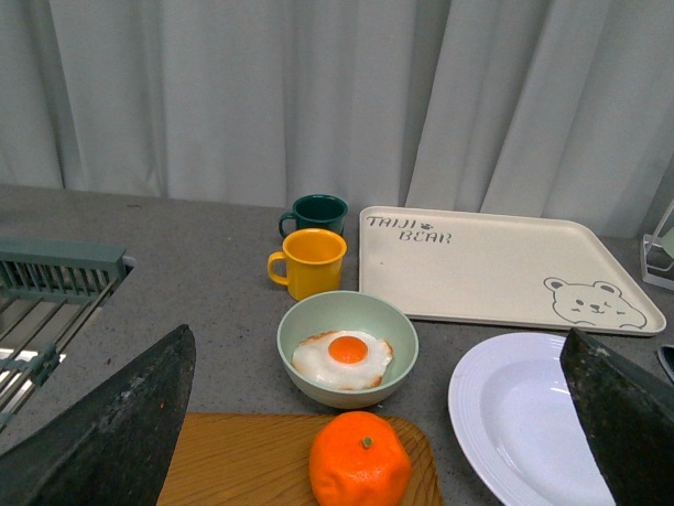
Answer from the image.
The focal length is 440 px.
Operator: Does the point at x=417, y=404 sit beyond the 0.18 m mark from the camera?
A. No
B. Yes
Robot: B. Yes
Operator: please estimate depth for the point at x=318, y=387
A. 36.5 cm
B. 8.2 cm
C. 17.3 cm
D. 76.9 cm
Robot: A. 36.5 cm
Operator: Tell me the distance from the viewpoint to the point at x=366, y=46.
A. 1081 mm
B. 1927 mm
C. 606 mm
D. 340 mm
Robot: C. 606 mm
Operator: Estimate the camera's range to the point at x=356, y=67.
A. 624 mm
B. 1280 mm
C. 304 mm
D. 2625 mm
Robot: A. 624 mm
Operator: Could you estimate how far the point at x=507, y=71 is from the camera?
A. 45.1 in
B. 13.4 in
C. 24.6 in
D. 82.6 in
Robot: C. 24.6 in
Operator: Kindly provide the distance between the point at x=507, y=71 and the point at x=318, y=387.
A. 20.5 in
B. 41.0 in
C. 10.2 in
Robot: A. 20.5 in
